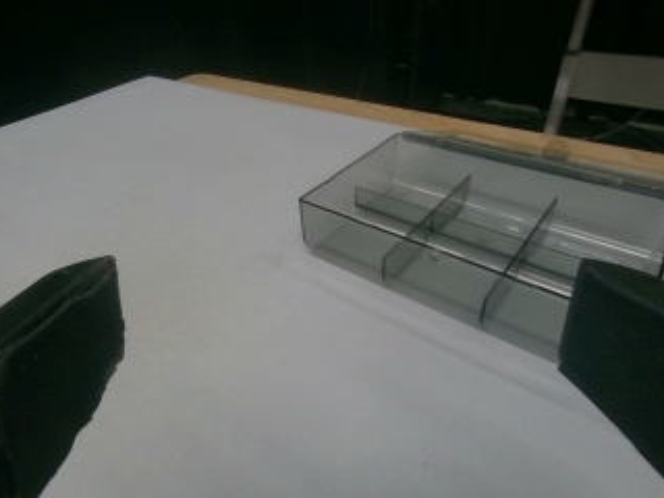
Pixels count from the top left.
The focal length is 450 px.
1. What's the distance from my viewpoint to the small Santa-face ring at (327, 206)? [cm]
Small Santa-face ring not visible
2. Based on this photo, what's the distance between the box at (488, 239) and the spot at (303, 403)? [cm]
16.9 centimetres
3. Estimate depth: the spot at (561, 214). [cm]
31.0 centimetres
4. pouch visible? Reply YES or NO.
NO
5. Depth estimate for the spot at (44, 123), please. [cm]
52.7 centimetres
